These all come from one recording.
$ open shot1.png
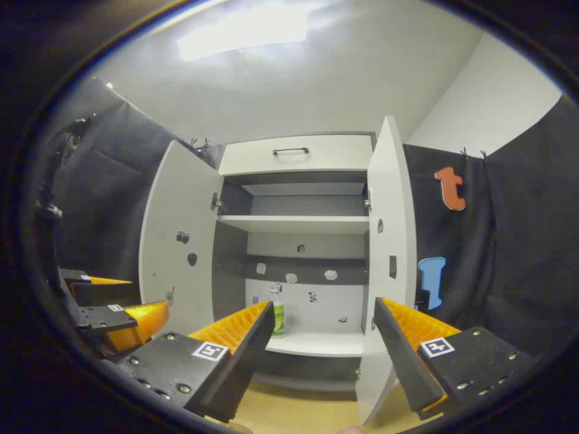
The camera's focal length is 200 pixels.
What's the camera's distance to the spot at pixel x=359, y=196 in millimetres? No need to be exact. ~771 mm
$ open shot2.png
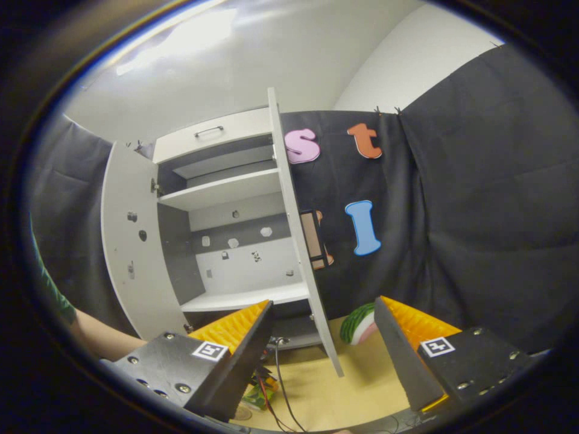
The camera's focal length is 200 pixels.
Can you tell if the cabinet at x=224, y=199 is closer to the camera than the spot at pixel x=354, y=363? no
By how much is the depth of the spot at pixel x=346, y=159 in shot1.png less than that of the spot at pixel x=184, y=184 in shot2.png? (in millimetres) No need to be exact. 297 mm
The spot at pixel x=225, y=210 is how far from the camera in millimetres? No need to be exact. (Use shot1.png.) ~650 mm
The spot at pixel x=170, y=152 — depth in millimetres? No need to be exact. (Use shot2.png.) ~628 mm
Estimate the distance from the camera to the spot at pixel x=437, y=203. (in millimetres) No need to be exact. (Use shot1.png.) ~743 mm
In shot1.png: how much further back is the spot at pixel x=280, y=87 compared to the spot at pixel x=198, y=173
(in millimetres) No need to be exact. ~1037 mm
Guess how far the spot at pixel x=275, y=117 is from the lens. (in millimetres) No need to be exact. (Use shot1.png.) ~1992 mm
